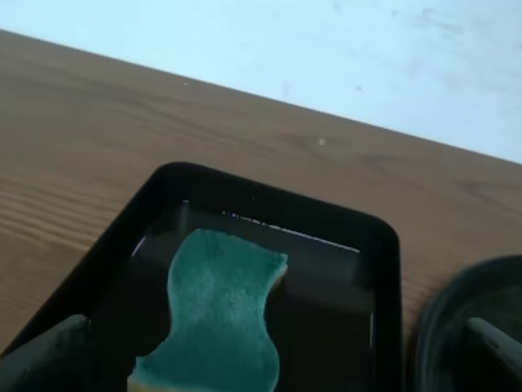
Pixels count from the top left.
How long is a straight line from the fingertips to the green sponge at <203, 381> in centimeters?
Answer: 15.8
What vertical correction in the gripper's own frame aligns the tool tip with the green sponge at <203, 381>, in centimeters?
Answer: down by 12.2
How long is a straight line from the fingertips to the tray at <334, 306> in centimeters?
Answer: 24.2
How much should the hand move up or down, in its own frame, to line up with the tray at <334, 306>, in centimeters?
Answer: down by 15.3
